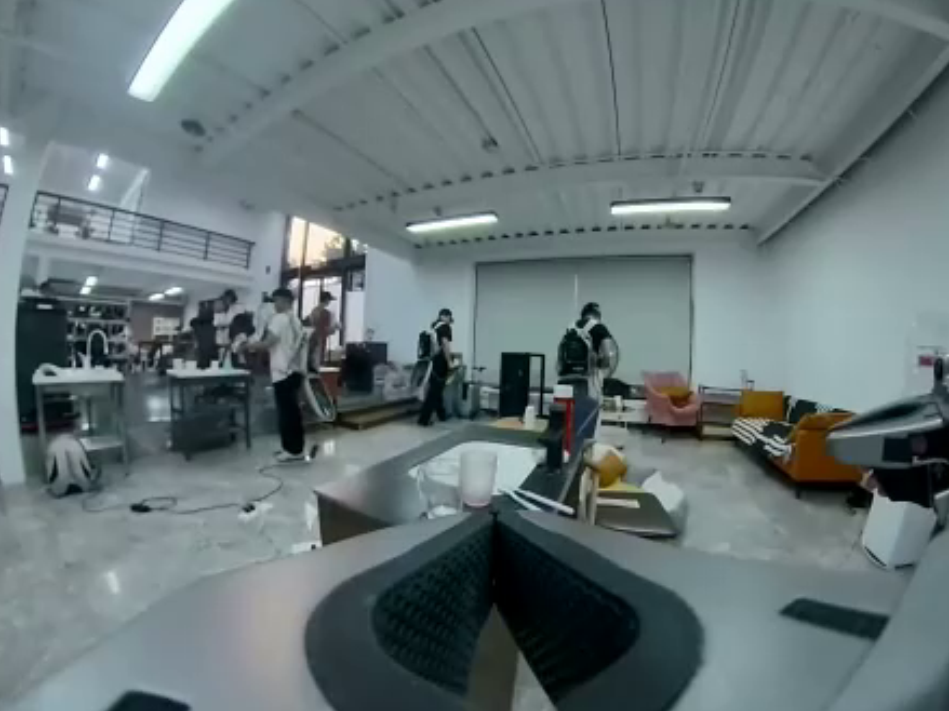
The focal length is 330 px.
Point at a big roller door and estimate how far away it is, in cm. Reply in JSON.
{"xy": [640, 297], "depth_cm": 451.2}
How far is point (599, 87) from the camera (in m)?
1.829
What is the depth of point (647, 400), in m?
3.953
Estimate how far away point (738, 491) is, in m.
2.175
